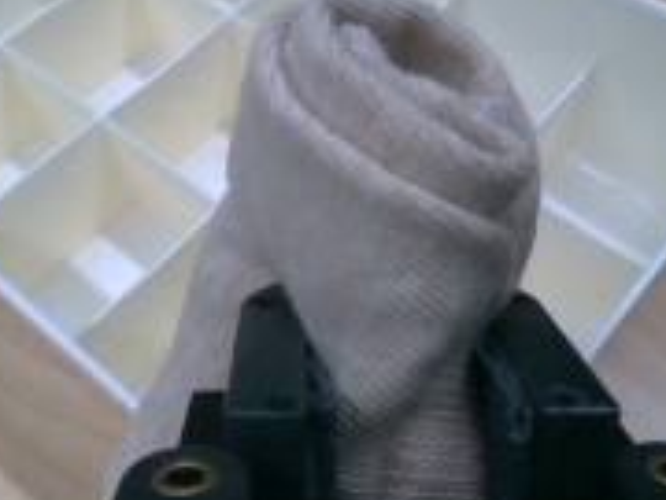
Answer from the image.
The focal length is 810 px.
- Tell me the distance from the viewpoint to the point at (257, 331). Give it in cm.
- Approximately 8.9 centimeters.
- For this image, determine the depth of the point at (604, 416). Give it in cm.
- Approximately 7.3 centimeters.
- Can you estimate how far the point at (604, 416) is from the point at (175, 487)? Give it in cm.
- Approximately 3.9 centimeters.
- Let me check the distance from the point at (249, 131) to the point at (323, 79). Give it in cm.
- Approximately 1.2 centimeters.
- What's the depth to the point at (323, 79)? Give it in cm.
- Approximately 8.7 centimeters.
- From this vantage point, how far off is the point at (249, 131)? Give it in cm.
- Approximately 9.3 centimeters.
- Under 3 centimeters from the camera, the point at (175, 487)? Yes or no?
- No.
